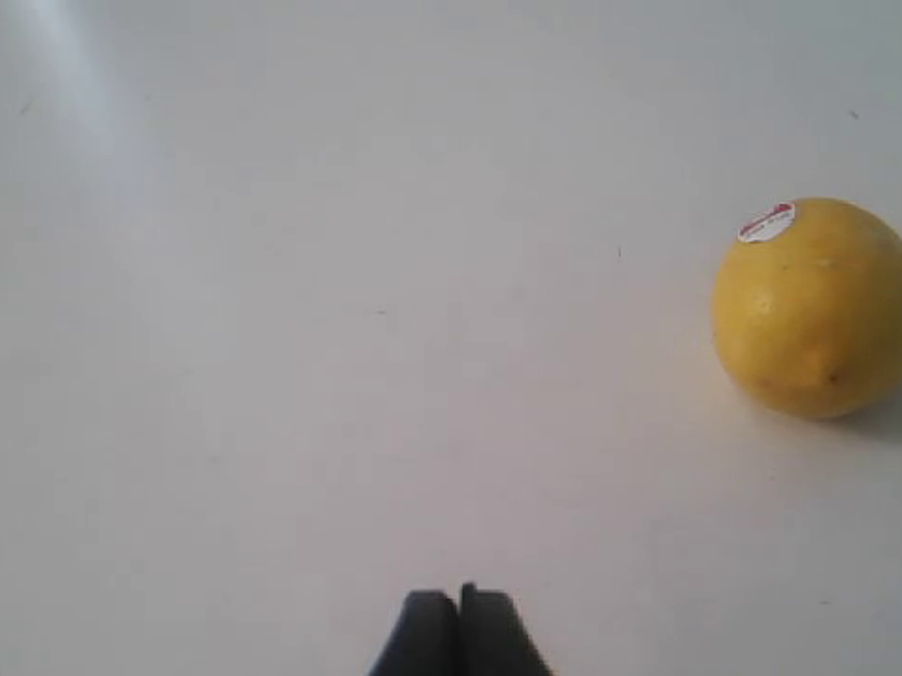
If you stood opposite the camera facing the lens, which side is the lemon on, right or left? left
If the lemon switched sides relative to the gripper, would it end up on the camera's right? no
